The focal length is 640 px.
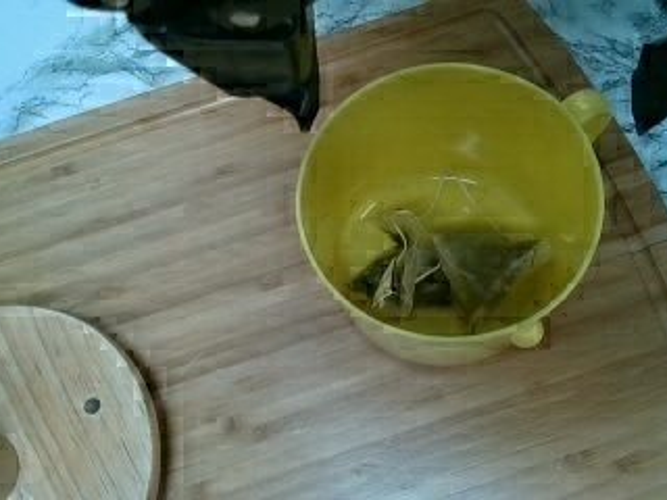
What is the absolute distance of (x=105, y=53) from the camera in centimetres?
39.6

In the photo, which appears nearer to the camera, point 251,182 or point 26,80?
point 251,182

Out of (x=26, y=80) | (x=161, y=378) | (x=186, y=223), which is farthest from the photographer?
(x=26, y=80)

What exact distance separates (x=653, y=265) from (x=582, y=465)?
96 millimetres

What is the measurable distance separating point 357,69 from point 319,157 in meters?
0.121

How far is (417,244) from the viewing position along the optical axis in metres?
0.282

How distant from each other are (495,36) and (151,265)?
21.7 centimetres

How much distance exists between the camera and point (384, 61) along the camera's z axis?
1.142ft

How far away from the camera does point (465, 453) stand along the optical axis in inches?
10.78

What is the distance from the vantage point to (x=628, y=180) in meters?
0.305

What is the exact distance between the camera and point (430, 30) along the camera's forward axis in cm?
35.2

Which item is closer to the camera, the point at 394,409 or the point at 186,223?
the point at 394,409

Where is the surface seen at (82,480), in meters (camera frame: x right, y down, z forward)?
(-0.102, 0.093, 0.265)

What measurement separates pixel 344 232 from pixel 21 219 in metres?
0.174

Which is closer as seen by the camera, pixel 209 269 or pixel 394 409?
pixel 394 409

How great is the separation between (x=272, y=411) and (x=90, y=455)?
0.249 feet

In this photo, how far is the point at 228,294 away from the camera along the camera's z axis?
311 mm

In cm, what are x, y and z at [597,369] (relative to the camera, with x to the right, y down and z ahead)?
(11.5, 5.2, 27.8)

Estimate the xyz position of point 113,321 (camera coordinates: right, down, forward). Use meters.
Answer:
(-0.106, 0.035, 0.313)

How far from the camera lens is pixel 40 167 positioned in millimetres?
350

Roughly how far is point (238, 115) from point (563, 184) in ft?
0.584

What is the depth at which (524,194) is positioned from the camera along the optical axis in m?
0.281

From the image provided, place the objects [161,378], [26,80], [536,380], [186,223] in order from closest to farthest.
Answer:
[536,380], [161,378], [186,223], [26,80]
